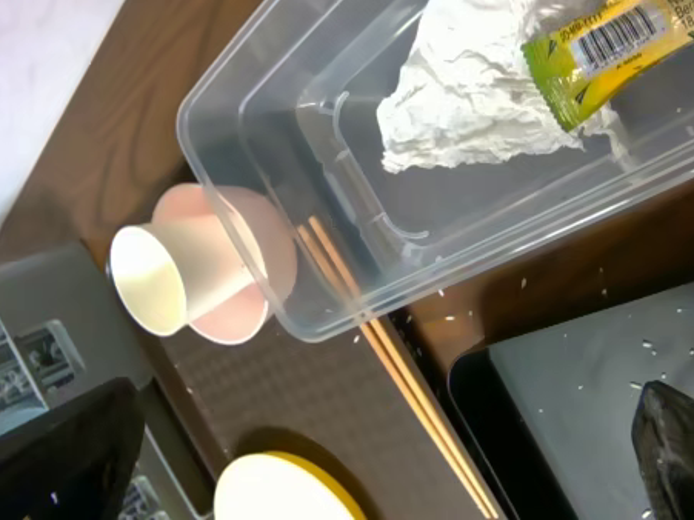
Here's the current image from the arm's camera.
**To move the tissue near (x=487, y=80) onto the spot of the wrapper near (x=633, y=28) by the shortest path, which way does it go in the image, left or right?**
Right.

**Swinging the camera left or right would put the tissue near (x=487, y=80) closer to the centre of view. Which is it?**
Right.

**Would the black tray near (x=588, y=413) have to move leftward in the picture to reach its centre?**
Yes.

